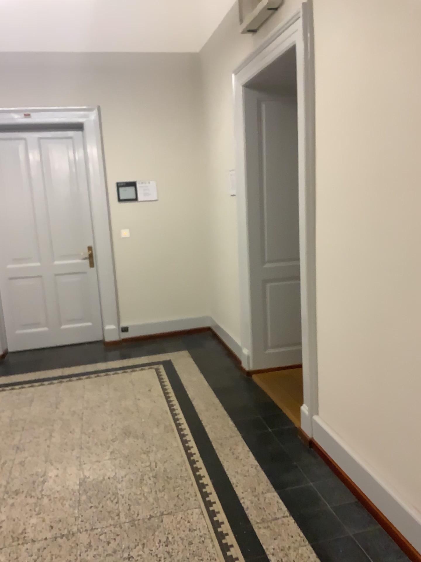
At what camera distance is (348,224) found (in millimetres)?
2287

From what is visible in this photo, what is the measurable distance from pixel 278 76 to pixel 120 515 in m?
3.05

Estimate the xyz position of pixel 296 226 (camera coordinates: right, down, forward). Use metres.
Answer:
(0.71, -0.40, 3.85)

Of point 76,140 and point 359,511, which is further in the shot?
point 76,140

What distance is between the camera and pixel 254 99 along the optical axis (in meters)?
3.61

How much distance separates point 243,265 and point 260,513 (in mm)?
1994

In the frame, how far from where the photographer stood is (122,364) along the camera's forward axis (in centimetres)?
445

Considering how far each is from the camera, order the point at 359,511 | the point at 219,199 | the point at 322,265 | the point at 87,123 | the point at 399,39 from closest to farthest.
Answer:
1. the point at 399,39
2. the point at 359,511
3. the point at 322,265
4. the point at 219,199
5. the point at 87,123

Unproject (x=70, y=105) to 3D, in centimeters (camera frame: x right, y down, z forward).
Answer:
(-142, -172, 480)

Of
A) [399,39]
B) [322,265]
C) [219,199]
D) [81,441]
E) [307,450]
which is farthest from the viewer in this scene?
[219,199]

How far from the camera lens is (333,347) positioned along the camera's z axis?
8.39 ft

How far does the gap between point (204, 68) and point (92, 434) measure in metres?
3.60

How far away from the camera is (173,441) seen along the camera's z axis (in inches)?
117

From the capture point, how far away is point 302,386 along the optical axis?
2936mm

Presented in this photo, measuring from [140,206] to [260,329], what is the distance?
1.95 meters

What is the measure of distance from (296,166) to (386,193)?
1846mm

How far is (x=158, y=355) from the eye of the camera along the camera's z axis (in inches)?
183

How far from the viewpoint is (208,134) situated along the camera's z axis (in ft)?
15.3

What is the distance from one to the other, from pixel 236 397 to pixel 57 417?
1.33m

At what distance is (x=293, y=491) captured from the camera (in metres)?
2.41

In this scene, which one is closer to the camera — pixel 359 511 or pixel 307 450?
pixel 359 511

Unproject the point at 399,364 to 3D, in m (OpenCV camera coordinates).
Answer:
(0.79, 0.37, 1.97)

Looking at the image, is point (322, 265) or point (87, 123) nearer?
point (322, 265)
